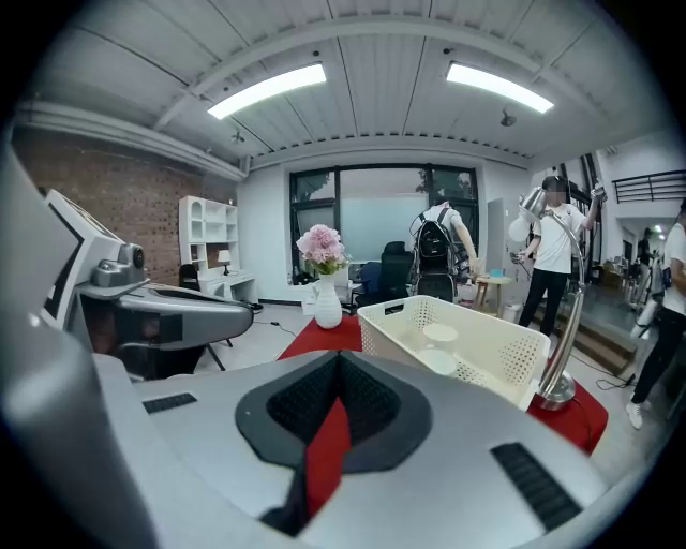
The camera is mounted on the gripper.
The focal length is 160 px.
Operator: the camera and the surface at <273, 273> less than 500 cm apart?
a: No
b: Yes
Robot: b: Yes
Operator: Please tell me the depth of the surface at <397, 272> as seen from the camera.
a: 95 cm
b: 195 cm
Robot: b: 195 cm
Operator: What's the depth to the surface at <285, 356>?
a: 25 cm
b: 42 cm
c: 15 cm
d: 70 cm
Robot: b: 42 cm
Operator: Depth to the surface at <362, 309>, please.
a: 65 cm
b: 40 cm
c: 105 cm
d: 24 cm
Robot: b: 40 cm
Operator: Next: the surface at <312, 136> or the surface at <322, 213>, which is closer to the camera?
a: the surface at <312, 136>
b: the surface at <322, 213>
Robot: a: the surface at <312, 136>
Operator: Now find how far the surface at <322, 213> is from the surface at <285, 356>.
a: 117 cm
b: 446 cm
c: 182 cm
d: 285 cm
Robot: d: 285 cm
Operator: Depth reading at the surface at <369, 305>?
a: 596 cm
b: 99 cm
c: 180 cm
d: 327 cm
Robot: c: 180 cm
